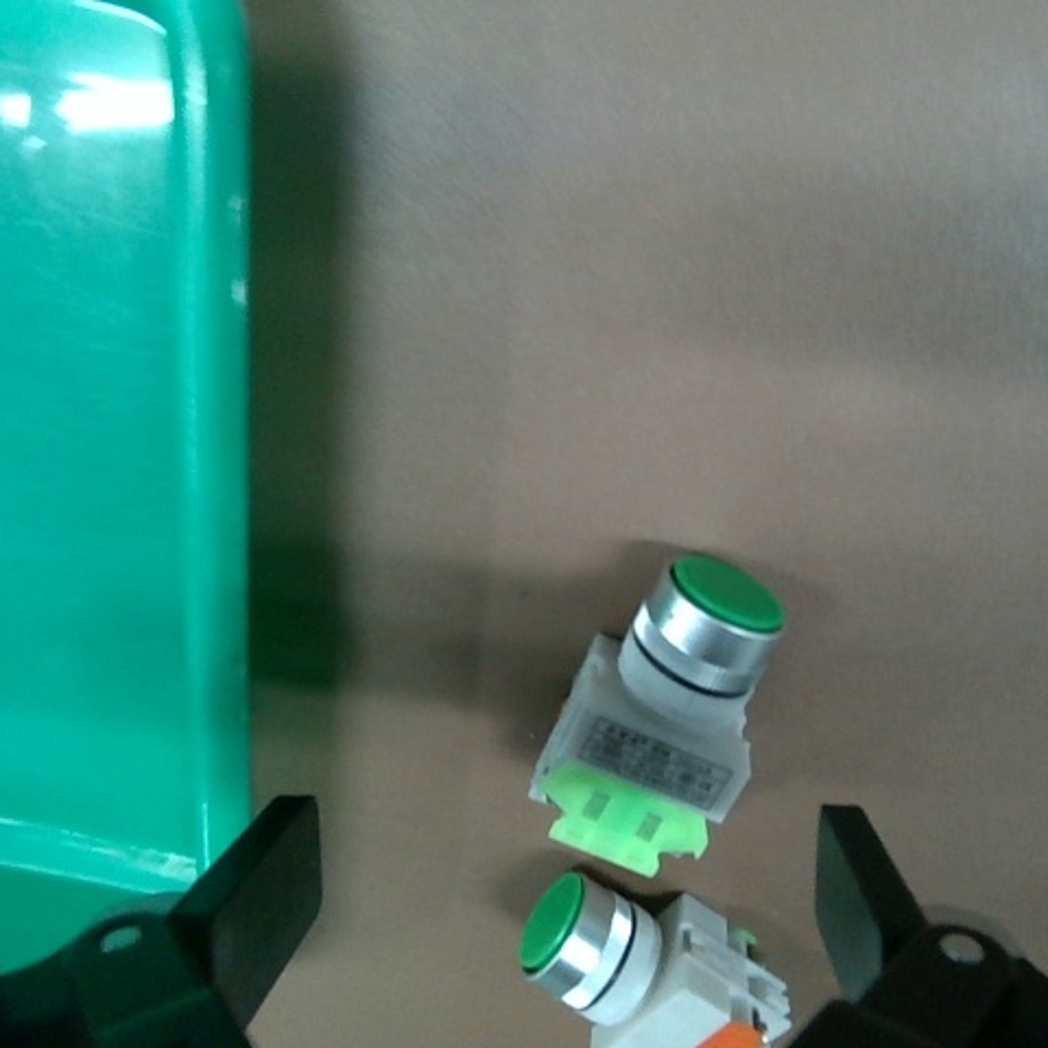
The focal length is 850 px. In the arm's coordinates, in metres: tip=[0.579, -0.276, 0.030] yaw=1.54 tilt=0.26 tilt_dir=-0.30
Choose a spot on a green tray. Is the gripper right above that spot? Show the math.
Green tray: pixel (73, 437)
Spot straight below the gripper: (575, 819)
Gap right in the image ~ -0.108 m
Gap up in the image ~ 0.075 m
Image right, in the arm's axes = (cos(yaw), sin(yaw)) = (cos(1.54), sin(1.54)) = (0.031, 1.000)
Image up, in the arm's axes = (-sin(yaw), cos(yaw)) = (-1.000, 0.031)
Move = gap right * image right + gap up * image up = -0.108 * (0.031, 1.000) + 0.075 * (-1.000, 0.031) = (-0.078, -0.106) m
Goal = tip + move = (0.579, -0.276) + (-0.078, -0.106) = (0.501, -0.382) m
Length of the move = sqrt((-0.078)**2 + (-0.106)**2) = 0.132 m
Lined up (within 0.02 m)? 0.132 >= 0.02, so no
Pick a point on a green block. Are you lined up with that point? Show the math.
Green block: pixel (660, 712)
Spot straight below the gripper: (575, 819)
Gap right in the image ~ 0.017 m
Gap up in the image ~ 0.024 m
Image right, in the arm's axes = (cos(yaw), sin(yaw)) = (cos(1.54), sin(1.54)) = (0.031, 1.000)
Image up, in the arm's axes = (-sin(yaw), cos(yaw)) = (-1.000, 0.031)
Move = gap right * image right + gap up * image up = 0.017 * (0.031, 1.000) + 0.024 * (-1.000, 0.031) = (-0.023, 0.018) m
Goal = tip + move = (0.579, -0.276) + (-0.023, 0.018) = (0.556, -0.258) m
Length of the move = sqrt((-0.023)**2 + 0.018**2) = 0.029 m
Lined up (within 0.02 m)? 0.029 >= 0.02, so no
